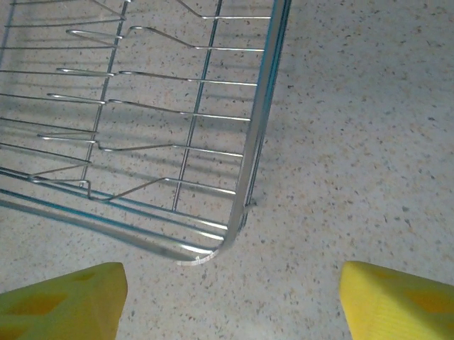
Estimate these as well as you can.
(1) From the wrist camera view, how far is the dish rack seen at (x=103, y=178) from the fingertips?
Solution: Approximately 25.1 centimetres.
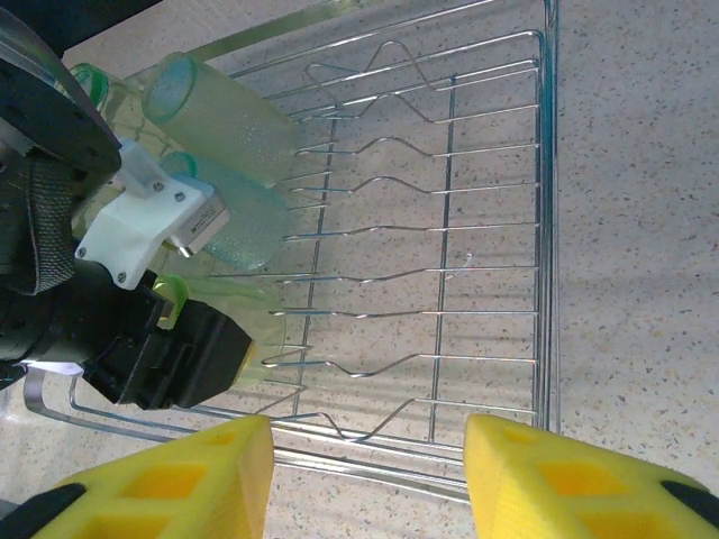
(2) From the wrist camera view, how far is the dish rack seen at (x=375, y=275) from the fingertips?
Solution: Approximately 27.2 centimetres.
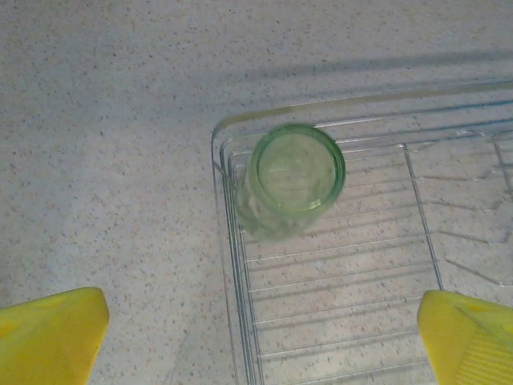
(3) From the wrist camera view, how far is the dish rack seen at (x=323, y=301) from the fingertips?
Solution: Approximately 26.1 centimetres.
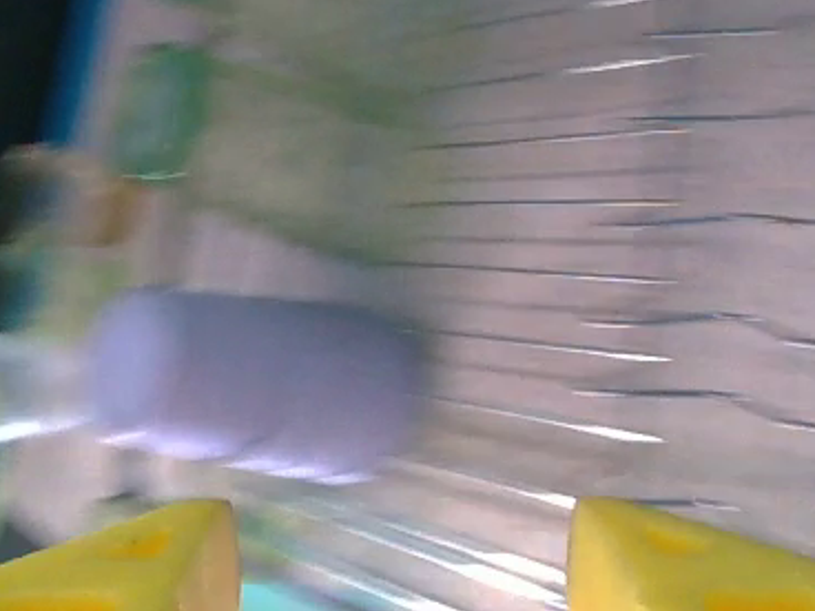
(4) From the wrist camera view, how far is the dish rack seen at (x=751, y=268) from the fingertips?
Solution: Approximately 27.9 centimetres.
